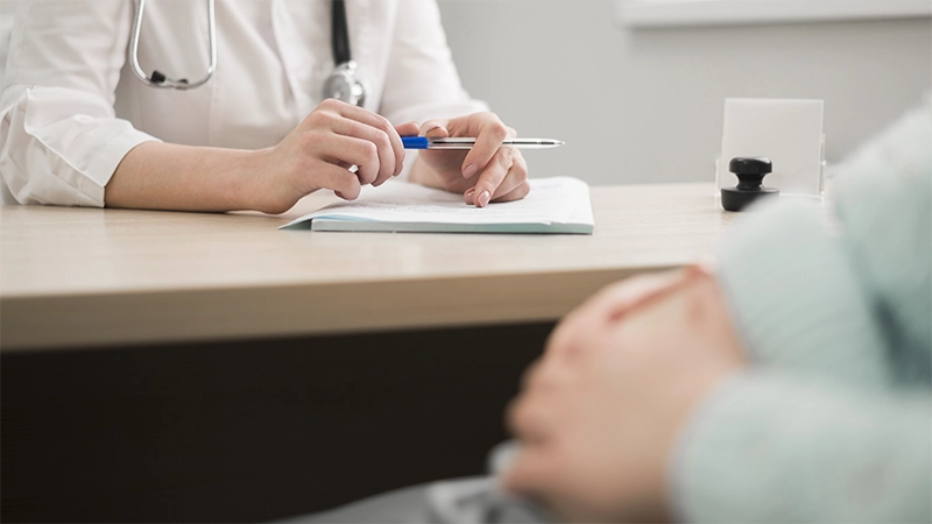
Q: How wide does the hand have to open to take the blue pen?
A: 0.3 inches
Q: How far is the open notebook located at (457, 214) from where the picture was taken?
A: 41.6 inches
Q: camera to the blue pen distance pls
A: 46.4 inches
